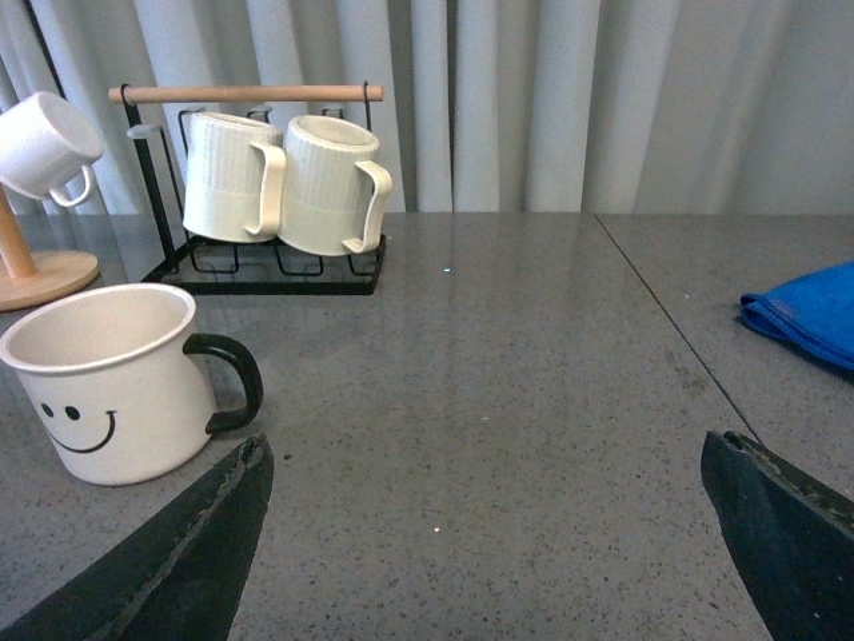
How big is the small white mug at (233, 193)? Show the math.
Real size ≈ 10.3 cm
Edges: (231, 240), (238, 116)
Apparent size = √((238 - 231)² + (240 - 116)²) = 124 px
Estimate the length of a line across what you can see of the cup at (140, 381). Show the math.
Real size ≈ 11.9 cm
Edges: (87, 292), (188, 460)
Apparent size = √((188 - 87)² + (460 - 292)²) = 196 px
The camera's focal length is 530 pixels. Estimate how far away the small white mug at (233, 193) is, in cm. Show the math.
Distance from the camera = focal length · real size / apparent size = 530 · 10.3 / 124 = 44.0 cm
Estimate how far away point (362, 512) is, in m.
0.284
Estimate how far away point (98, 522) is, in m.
0.280
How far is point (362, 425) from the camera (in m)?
0.346
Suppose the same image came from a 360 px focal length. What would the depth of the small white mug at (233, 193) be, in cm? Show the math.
Distance from the camera = focal length · real size / apparent size = 360 · 10.3 / 124 = 29.9 cm
